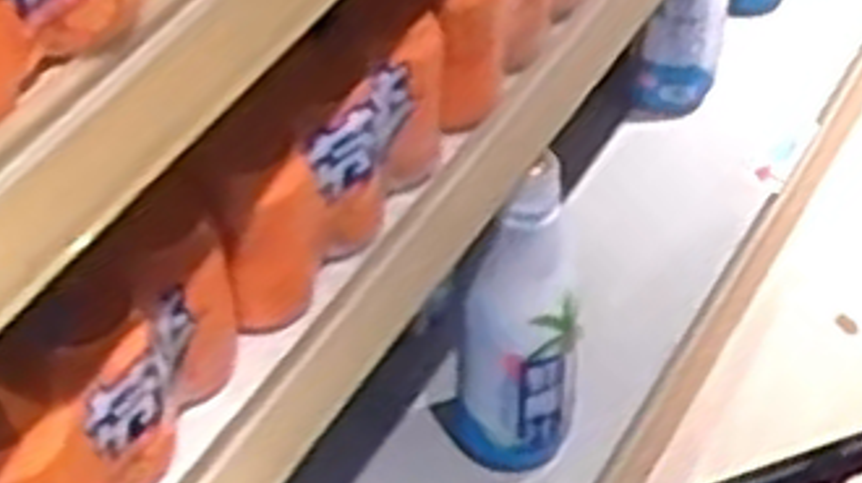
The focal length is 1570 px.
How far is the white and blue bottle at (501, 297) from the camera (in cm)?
115.3
